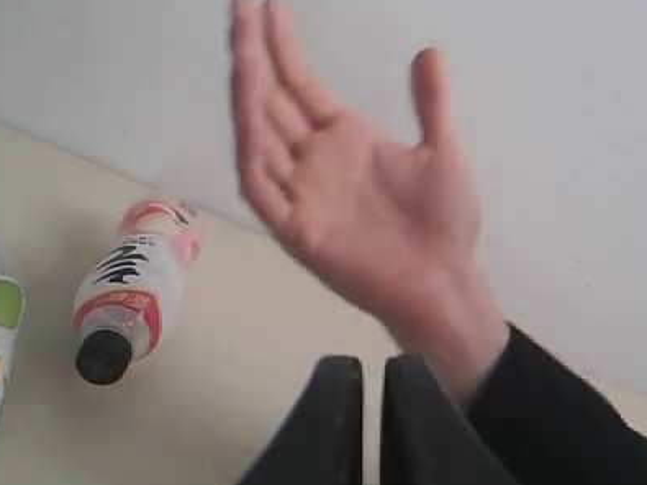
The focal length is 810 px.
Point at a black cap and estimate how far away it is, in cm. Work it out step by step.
Location: (104, 356)
Endpoints: (91, 382), (116, 333)
Size in pixels = sqrt((116 - 91)^2 + (382 - 333)^2) = 55 px
True size: about 3.2 cm
Depth = focal length * true size / size in pixels = 810 * 3.2 / 55 = 47.1 cm
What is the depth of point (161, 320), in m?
0.527
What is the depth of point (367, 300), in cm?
32.8
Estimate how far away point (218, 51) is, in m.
0.725
